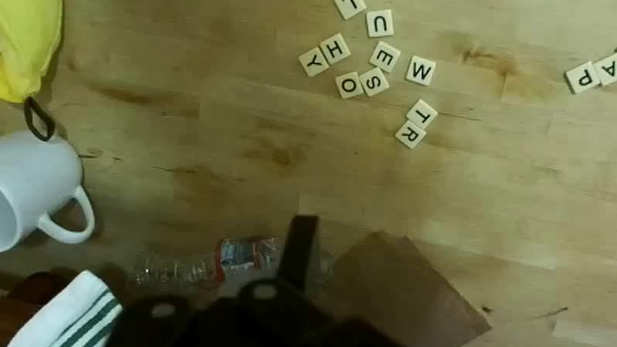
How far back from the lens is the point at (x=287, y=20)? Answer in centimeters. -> 44.7 cm
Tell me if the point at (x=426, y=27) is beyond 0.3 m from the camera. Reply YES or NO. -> YES
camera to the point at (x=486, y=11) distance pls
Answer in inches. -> 15.8 in
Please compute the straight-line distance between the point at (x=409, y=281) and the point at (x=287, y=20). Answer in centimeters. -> 25.5 cm
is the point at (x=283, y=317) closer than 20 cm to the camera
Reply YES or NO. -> YES
